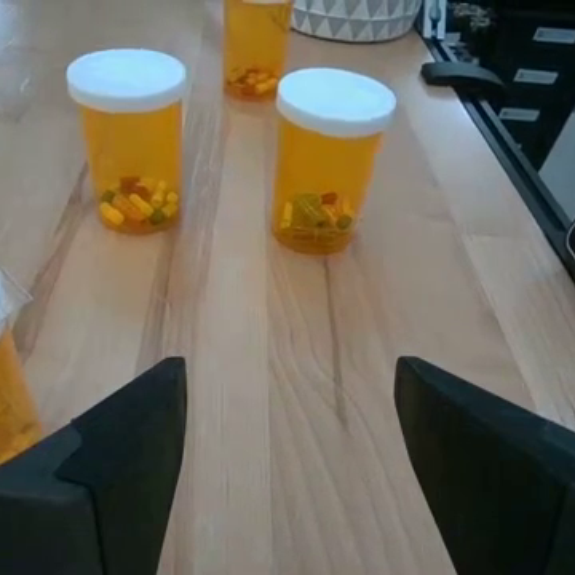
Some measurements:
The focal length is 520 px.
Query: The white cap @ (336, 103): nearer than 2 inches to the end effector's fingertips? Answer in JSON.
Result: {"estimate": false}
